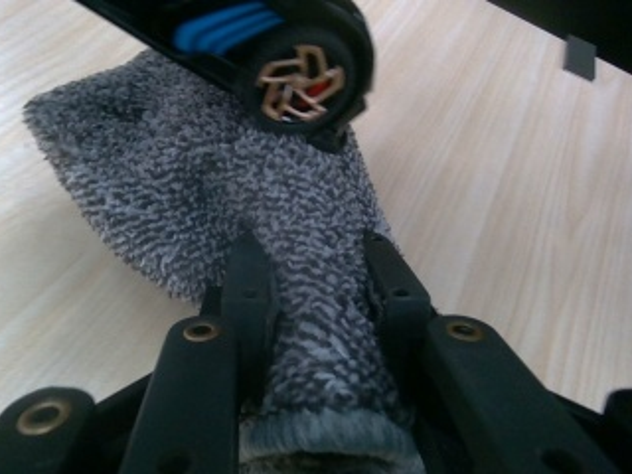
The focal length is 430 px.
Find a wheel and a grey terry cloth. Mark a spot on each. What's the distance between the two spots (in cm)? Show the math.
Wheel: pixel (297, 81), depth ≈ 7.9 cm
Grey terry cloth: pixel (178, 178), depth ≈ 10.9 cm
Offset across the image ≈ 3.1 cm
Depth offset = 10.9 - 7.9 = 3.0 cm
Distance = √(offset across the image² + depth offset²) = √(3.1² + 3.0²) = 4.3 cm
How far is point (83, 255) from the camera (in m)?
0.148
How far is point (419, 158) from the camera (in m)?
0.209
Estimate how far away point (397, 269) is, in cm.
8.5
